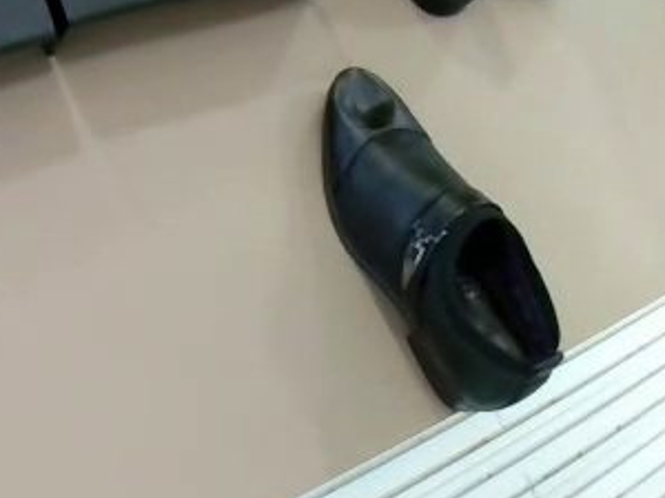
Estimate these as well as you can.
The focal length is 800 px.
<question>Distance, the point at (535,408) to the point at (331,16) (inches)? Roughly is fine. Say it as you would aloud.</question>
<answer>Sixteen inches</answer>
<question>Which one is deeper in the image, the point at (25,375) or the point at (522,184)?</question>
<answer>The point at (522,184)</answer>
<question>Depth difference? the point at (641,463) vs. the point at (471,195). Give it in inches. Roughly is fine. Say it as you would aloud.</question>
<answer>Ten inches</answer>
<question>From the camera's point of view, is the point at (331,16) or the point at (535,408) farther away?</question>
<answer>The point at (535,408)</answer>
<question>Depth estimate for the point at (502,153), please. Give it in inches. Roughly is fine. Say it as you would aloud.</question>
<answer>Twenty-six inches</answer>
